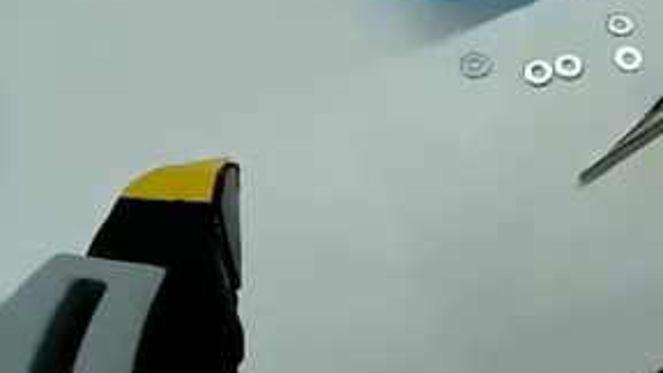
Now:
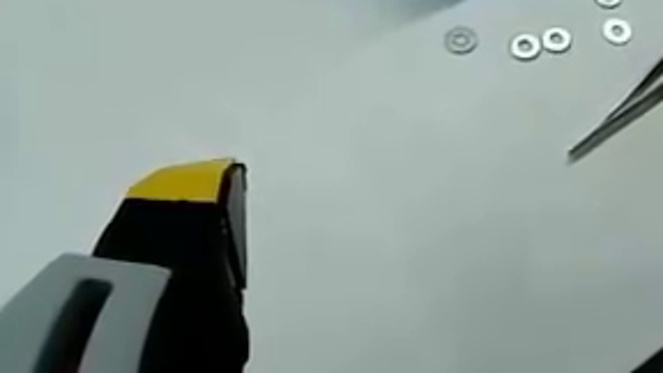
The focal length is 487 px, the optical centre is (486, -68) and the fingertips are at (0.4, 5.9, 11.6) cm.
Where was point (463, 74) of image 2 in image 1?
[477, 98]
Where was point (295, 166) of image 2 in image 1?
[306, 178]
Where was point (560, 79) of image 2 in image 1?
[571, 104]
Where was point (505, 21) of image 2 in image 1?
[519, 47]
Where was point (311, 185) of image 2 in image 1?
[321, 197]
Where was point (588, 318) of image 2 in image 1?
[593, 335]
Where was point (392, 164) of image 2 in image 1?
[404, 182]
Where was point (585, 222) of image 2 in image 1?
[594, 242]
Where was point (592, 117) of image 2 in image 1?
[603, 143]
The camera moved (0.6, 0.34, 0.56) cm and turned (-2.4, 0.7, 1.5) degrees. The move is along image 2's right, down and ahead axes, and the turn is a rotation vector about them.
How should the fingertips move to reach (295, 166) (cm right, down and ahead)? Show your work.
Match in image 1: (306, 178)
Lens distortion: too large to triangulate
Depth: about 19.7 cm
Right of the camera: about -9.0 cm
Down from the camera: about 11.0 cm
Offset = (right, down, depth) - fingertips = (-9.0, 11.0, 19.7) - (0.4, 5.9, 11.6) = (-9.4, 5.1, 8.1) cm
Between the fingers? no
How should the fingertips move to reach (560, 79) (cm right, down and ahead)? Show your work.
Match in image 1: (571, 104)
Lens distortion: small
Corrected for the turn = (571, 104) rotated by (2.4, -0.7, -1.5) degrees = (568, 79)
Shift in x = 568 - 560 = 8 px, too small to triangulate
Depth: about 23.4 cm
Right of the camera: about 3.7 cm
Down from the camera: about 7.4 cm
Offset = (right, down, depth) - fingertips = (3.7, 7.4, 23.4) - (0.4, 5.9, 11.6) = (3.3, 1.5, 11.8) cm
Between the fingers? no
